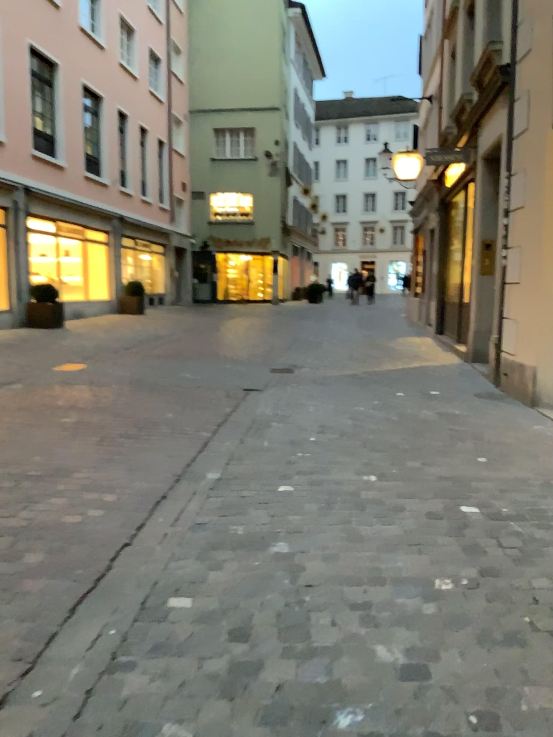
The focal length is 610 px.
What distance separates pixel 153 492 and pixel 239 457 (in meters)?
0.82

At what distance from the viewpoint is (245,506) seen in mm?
3354

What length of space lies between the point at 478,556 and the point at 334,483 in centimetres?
113

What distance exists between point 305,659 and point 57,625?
917mm

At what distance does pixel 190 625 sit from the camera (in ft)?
7.29

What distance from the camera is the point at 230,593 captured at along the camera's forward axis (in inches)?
96.2

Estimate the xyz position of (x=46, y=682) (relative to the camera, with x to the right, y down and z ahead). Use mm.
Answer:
(-716, 1006, 1913)

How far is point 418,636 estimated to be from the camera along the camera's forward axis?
212 centimetres

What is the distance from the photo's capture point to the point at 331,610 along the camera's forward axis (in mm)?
2303

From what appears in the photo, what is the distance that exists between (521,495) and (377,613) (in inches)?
60.3

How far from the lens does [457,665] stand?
1.96 meters

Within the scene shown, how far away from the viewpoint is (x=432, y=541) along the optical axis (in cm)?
289

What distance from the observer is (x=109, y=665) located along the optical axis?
200 cm

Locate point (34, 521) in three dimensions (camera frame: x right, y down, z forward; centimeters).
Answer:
(-122, 81, 309)

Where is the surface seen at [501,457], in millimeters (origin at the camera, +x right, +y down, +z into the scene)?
(1518, 655, 4117)

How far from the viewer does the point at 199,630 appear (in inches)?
86.1
